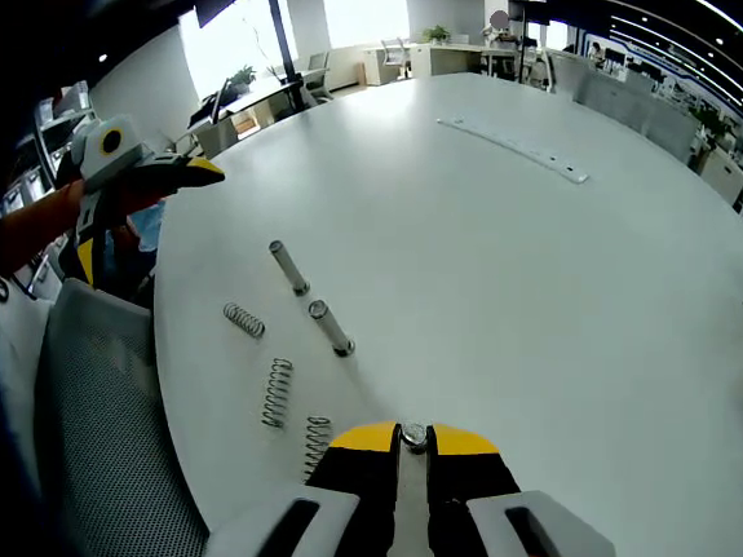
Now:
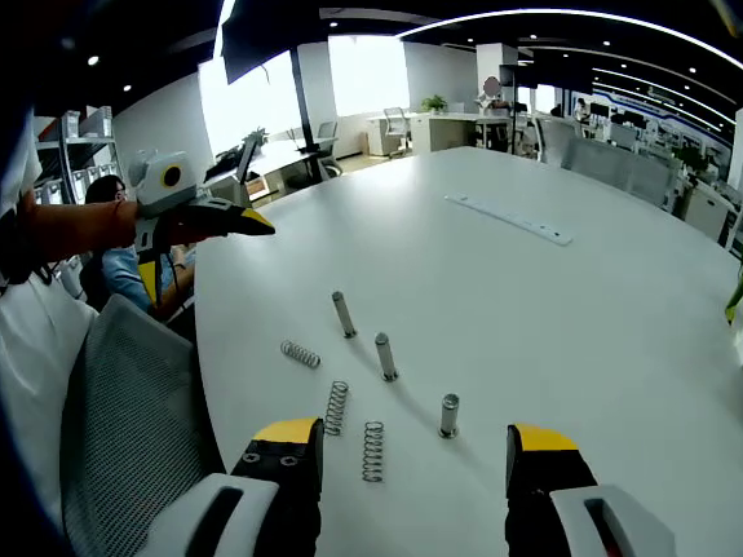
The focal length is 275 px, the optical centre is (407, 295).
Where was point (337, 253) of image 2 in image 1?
[302, 188]
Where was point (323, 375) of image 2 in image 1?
[268, 346]
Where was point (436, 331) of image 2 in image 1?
[408, 287]
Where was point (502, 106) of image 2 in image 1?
[509, 40]
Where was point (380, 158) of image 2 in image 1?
[376, 86]
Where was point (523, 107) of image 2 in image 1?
[533, 43]
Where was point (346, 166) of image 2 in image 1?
[339, 95]
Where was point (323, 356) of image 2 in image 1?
[269, 320]
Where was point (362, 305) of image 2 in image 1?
[320, 251]
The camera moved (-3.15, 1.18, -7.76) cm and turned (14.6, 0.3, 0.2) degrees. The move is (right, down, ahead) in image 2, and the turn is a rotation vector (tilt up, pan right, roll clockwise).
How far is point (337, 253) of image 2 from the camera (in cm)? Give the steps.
Match in image 1: (302, 188)
Lens distortion: too large to triangulate
Estimated depth ≈ 44.8 cm
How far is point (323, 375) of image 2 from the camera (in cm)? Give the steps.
Match in image 1: (268, 346)
Lens distortion: too large to triangulate
Estimated depth ≈ 26.8 cm
